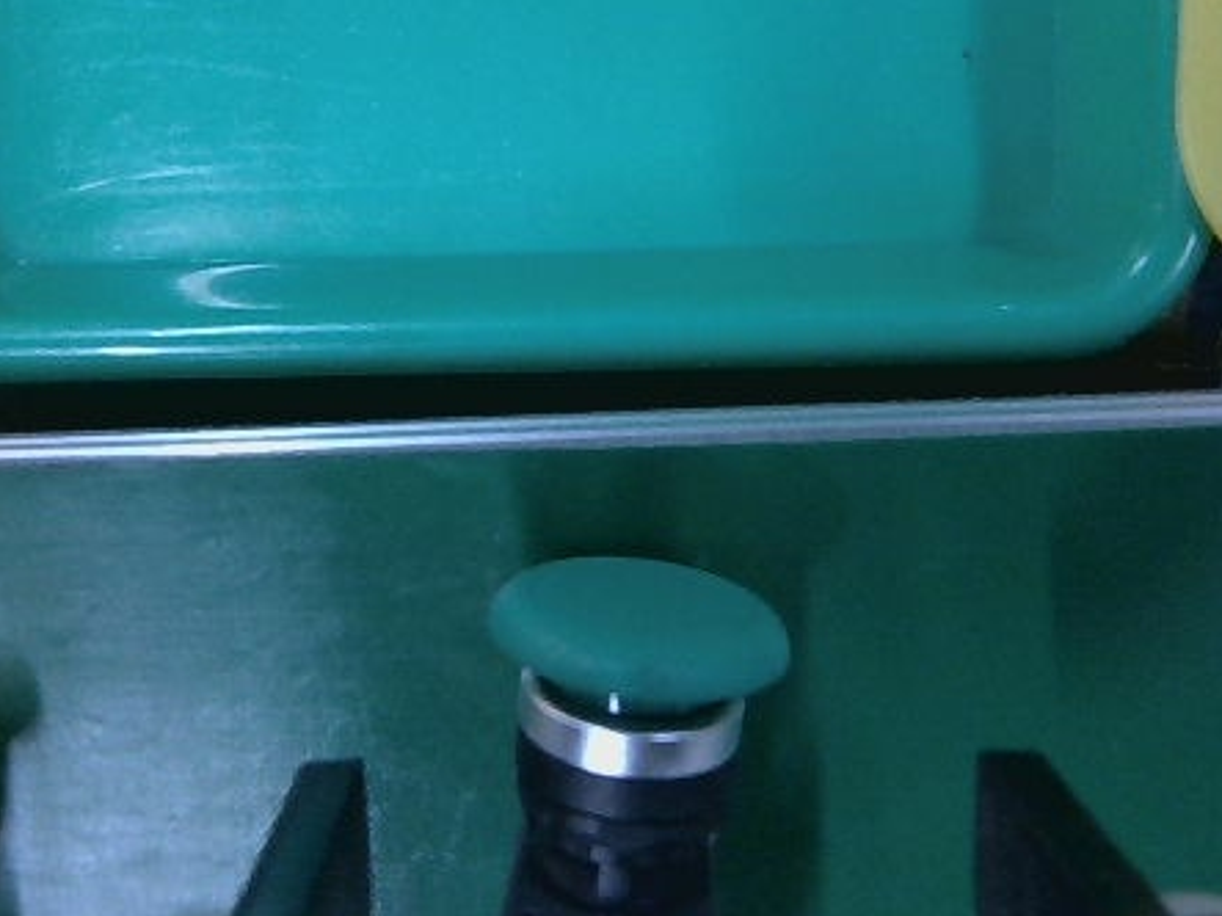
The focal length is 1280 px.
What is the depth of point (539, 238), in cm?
24.9
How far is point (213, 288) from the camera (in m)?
0.245
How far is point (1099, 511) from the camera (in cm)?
18.0
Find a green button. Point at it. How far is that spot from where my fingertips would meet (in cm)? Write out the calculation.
Where the fingertips would meet: pixel (665, 806), depth ≈ 16.0 cm
Green button: pixel (649, 635), depth ≈ 17.8 cm
Forward = object depth - fingertip depth = 17.8 - 16.0 = 1.8 cm
Right of the fingertips ≈ -0.1 cm
Down from the fingertips ≈ -1.7 cm
Distance = sqrt(forward^2 + right^2 + down^2) = sqrt(1.8^2 + (-0.1)^2 + (-1.7)^2) = 2.5 cm
